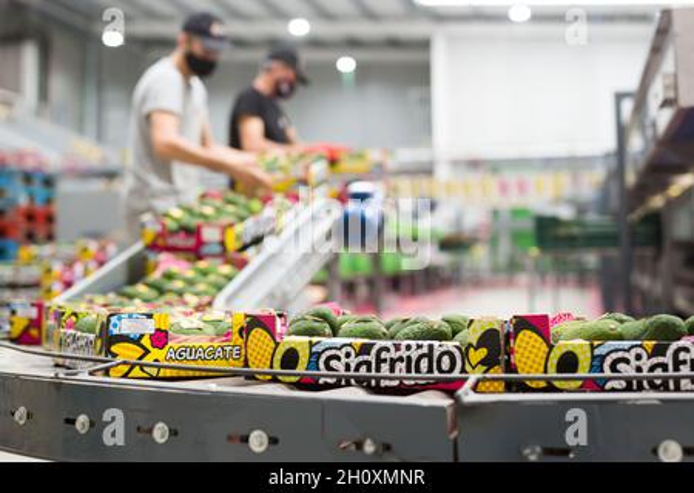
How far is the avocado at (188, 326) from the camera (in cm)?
135.7
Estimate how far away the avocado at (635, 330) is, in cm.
110.9
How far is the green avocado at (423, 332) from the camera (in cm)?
114.7
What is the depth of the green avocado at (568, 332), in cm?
117.1
